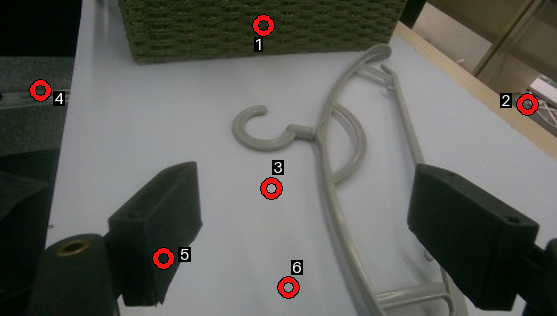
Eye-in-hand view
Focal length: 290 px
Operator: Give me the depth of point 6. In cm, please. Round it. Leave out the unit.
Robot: 19
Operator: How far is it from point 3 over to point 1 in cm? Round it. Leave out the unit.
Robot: 22
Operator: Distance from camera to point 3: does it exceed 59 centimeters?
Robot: no
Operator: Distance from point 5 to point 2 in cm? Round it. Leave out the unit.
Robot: 215
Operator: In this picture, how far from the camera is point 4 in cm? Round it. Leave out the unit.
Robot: 120
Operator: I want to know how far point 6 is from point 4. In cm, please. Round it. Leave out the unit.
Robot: 147
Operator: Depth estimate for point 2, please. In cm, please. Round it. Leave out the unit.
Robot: 162
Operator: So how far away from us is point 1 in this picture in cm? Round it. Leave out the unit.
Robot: 36
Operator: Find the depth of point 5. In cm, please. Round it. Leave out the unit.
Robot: 7
